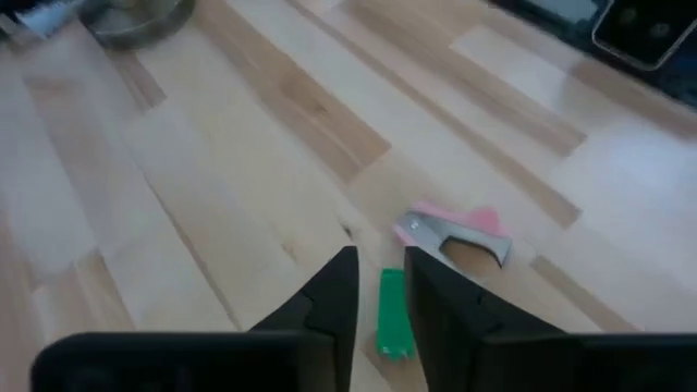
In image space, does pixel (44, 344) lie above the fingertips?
No.

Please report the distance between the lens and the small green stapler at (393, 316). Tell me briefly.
Around 15.6 centimeters.

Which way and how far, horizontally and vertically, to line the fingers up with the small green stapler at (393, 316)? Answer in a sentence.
Go 0.9 centimeters right and 4.7 centimeters down.

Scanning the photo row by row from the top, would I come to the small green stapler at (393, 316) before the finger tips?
No.

